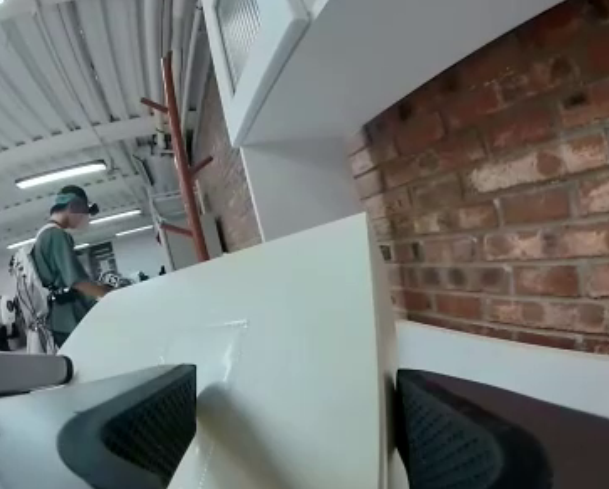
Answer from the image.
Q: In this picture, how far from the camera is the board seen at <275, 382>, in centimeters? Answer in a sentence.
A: The depth of the board seen at <275, 382> is 8.6 centimetres.
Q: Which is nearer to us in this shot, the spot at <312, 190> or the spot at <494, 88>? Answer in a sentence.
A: Of the spot at <312, 190> and the spot at <494, 88>, the one in front from the camera's view is the spot at <494, 88>.
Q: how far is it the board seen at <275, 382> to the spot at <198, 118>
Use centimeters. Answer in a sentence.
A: Taking depth into account, the board seen at <275, 382> and the spot at <198, 118> are 297.5 centimetres apart.
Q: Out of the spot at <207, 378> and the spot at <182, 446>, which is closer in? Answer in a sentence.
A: Comparing the spot at <207, 378> with the spot at <182, 446>, the nearer to the camera is the spot at <182, 446>.
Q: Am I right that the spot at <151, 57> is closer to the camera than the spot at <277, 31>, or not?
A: no
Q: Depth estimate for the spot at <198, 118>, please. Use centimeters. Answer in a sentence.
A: The distance from the camera to the spot at <198, 118> is 245.8 centimetres.
